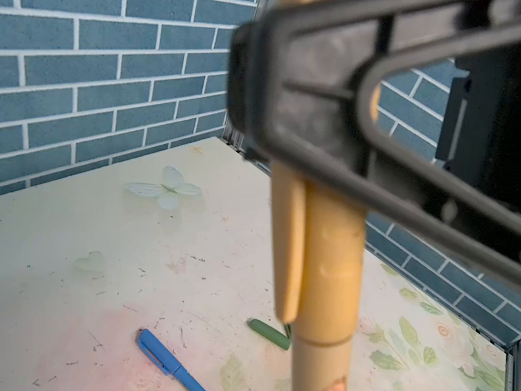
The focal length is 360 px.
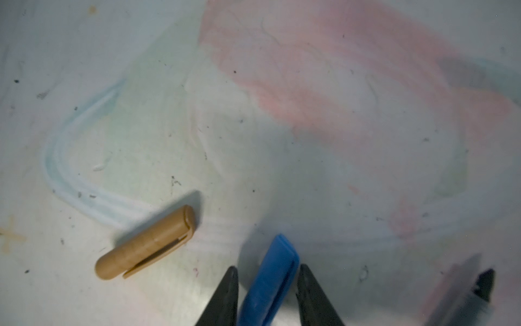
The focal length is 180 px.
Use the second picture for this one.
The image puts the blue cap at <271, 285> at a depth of 86mm.
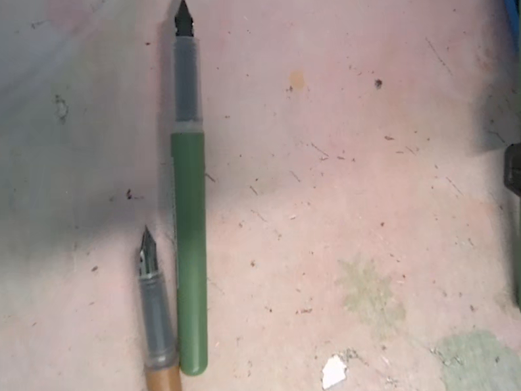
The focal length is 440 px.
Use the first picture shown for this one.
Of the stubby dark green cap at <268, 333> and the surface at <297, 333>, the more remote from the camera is the stubby dark green cap at <268, 333>.
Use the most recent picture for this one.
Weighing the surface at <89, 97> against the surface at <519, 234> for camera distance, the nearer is the surface at <89, 97>.
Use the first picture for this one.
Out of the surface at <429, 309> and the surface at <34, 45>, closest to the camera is the surface at <34, 45>.
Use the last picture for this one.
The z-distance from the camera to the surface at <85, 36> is 150mm.
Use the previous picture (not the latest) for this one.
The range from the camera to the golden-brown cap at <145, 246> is 96mm.
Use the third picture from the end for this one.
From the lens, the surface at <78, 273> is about 451mm away.
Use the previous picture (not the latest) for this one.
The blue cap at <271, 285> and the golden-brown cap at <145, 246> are 67mm apart.
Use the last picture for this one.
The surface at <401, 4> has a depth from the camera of 167mm.
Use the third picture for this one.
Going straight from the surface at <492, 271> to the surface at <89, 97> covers 168mm.
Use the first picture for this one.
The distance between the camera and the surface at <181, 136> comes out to 718mm.
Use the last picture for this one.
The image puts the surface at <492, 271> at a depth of 181mm.
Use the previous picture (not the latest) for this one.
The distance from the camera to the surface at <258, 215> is 99mm.
